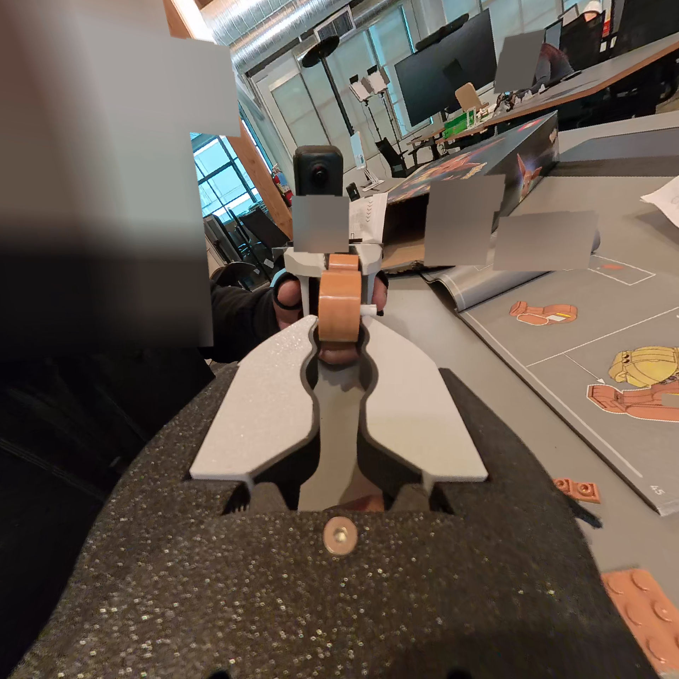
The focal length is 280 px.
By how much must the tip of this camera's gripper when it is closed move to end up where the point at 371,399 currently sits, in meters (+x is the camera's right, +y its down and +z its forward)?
(0.009, 0.027, -0.061)

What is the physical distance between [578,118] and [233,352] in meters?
2.67

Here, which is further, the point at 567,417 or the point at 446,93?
the point at 446,93

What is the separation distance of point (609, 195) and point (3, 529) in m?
0.59

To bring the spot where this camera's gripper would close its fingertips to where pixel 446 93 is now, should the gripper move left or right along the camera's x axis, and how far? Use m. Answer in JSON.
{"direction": "right", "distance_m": 1.779}

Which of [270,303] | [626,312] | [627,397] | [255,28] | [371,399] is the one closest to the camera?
[371,399]

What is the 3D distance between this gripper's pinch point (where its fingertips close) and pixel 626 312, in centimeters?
20.2

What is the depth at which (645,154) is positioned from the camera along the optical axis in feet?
1.20

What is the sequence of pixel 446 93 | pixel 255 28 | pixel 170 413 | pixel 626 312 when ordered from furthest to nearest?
pixel 446 93
pixel 255 28
pixel 170 413
pixel 626 312

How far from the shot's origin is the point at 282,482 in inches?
2.73

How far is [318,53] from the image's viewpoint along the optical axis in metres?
2.67

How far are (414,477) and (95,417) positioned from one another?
260 mm

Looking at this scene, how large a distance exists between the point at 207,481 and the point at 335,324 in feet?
0.23

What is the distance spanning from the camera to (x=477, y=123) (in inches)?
119.79

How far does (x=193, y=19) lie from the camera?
287.4 centimetres

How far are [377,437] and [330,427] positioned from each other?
0.583 feet

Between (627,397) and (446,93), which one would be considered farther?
(446,93)

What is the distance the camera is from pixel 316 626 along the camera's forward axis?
0.04 meters

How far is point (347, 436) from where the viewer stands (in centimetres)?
22.5

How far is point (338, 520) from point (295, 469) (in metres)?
0.02

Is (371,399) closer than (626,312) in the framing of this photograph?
Yes

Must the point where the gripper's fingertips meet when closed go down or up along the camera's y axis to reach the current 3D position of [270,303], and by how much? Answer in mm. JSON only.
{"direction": "up", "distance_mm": 32}

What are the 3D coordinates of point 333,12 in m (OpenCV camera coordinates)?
(-0.090, -4.772, 4.153)

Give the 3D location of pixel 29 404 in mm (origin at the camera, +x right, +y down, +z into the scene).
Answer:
(-204, 42, 187)

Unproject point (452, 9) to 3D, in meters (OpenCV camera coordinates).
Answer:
(1.976, -5.798, 4.998)

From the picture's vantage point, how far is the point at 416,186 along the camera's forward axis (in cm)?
48.8

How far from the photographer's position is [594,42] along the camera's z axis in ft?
10.01
